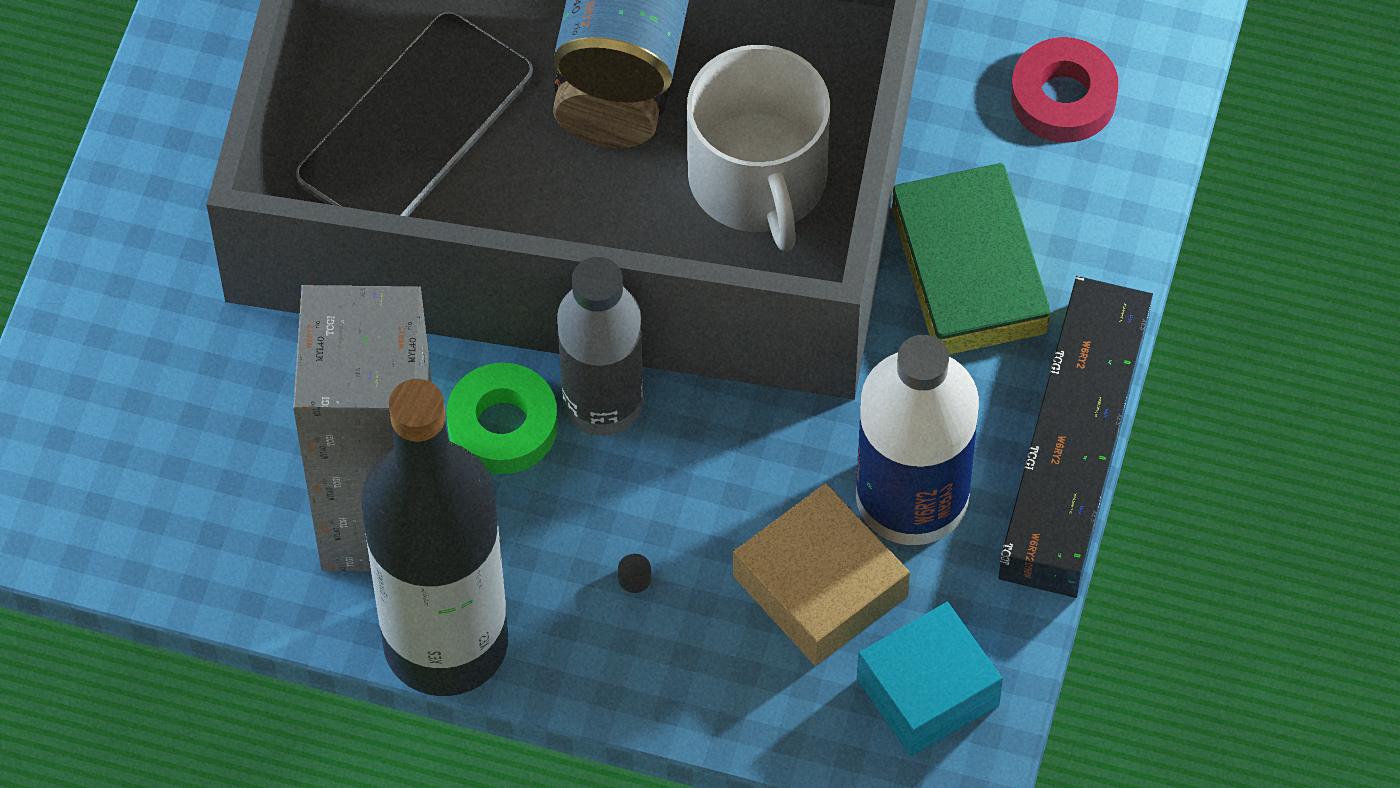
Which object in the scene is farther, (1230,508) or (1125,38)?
(1230,508)

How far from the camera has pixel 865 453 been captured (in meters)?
2.75

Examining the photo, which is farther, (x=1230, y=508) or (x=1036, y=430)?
(x=1230, y=508)

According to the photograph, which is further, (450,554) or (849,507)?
(849,507)

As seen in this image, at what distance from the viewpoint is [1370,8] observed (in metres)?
4.10

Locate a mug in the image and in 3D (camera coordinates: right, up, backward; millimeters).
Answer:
(758, 140), at (37, 162, -2939)

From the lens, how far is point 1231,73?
13.335 feet

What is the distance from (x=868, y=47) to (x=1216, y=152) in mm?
1104

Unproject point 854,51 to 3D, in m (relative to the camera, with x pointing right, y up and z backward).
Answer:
(0.100, 0.221, -2.975)

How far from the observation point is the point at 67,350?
9.438 ft

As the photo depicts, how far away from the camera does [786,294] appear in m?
2.76

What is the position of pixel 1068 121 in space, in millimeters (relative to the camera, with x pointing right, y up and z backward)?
(234, 173, -2931)

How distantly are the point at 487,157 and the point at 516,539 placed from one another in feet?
0.89

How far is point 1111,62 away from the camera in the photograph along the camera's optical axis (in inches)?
116.21

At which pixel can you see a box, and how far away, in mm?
[351, 401], 2620 mm

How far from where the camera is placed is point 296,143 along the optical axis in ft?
9.66

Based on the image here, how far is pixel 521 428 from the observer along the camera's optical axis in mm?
2828

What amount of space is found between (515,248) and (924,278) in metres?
0.27

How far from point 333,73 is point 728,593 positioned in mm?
449
